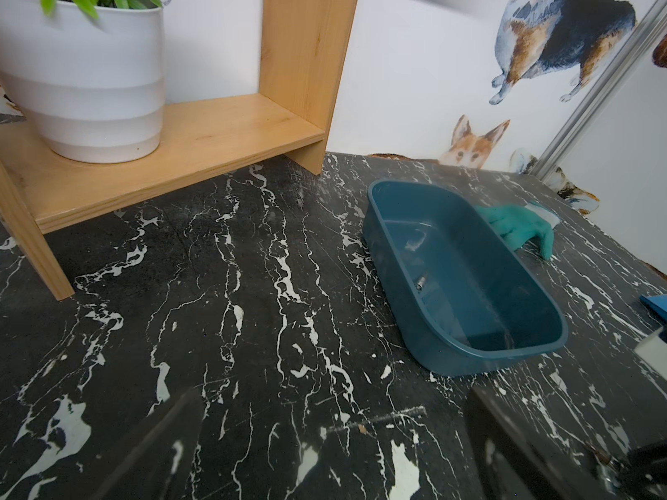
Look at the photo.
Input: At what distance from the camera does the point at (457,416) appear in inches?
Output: 10.0 inches
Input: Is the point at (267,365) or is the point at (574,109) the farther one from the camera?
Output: the point at (574,109)
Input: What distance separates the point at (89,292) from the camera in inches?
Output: 9.9 inches
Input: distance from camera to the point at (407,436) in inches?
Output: 9.1 inches
